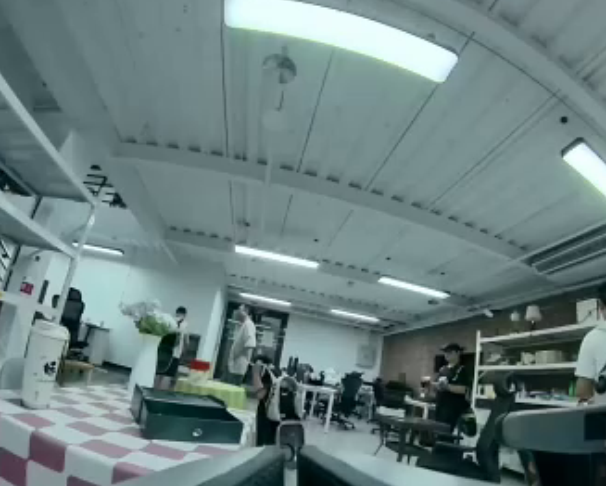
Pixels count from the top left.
* **additional distance the spot at (310, 71) beyond the spot at (230, 464):** 187 cm
* **estimated depth of the spot at (176, 63):** 196 cm
* **the spot at (304, 255)/the spot at (532, 340) farther from lens:** the spot at (304, 255)
* **closer to camera (the spot at (330, 177) vs the spot at (436, 69)):** the spot at (436, 69)
* **the spot at (310, 71)–the spot at (176, 63) distance:** 100 cm
* **measured distance the spot at (532, 340) to the spot at (230, 464):** 456 cm
* **the spot at (330, 177) ↔ the spot at (436, 69) distance:** 165 cm
